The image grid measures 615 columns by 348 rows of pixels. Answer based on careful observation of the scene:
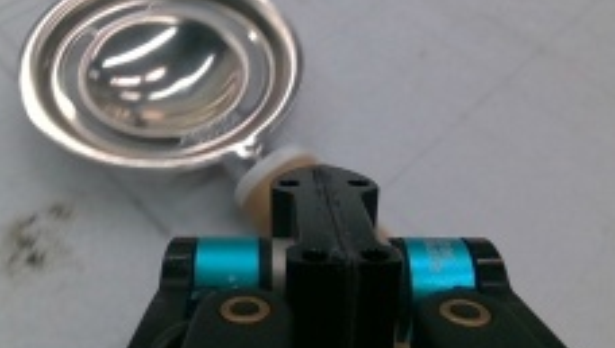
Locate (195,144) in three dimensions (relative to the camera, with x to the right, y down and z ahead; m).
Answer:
(-0.029, -0.008, 0.148)

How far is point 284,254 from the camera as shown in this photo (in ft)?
0.260

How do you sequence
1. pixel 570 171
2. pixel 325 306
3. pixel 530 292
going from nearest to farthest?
1. pixel 325 306
2. pixel 530 292
3. pixel 570 171

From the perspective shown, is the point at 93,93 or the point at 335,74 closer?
the point at 93,93

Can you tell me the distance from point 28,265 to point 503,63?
14.4 cm

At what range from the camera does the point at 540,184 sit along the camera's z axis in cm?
15.7

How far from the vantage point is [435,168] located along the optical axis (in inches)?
6.16

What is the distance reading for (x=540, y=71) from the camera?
0.181 meters

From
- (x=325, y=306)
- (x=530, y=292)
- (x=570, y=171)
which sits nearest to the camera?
(x=325, y=306)

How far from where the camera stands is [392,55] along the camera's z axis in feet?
0.590

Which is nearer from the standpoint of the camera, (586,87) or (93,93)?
(93,93)

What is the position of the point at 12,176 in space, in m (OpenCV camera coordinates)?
(-0.075, 0.001, 0.143)

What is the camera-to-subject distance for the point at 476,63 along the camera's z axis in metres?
0.181

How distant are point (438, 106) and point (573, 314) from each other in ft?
0.213

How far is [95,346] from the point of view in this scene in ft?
0.397

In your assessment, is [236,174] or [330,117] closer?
[236,174]

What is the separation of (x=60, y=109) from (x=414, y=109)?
0.314ft

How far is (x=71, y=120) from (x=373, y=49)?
9.0 centimetres

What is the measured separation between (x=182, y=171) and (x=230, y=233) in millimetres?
21

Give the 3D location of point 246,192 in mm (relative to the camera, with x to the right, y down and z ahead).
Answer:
(-14, 4, 129)

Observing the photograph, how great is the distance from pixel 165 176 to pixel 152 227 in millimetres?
15

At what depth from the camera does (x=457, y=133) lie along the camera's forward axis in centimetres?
16.4

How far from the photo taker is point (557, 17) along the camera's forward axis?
19.7 cm
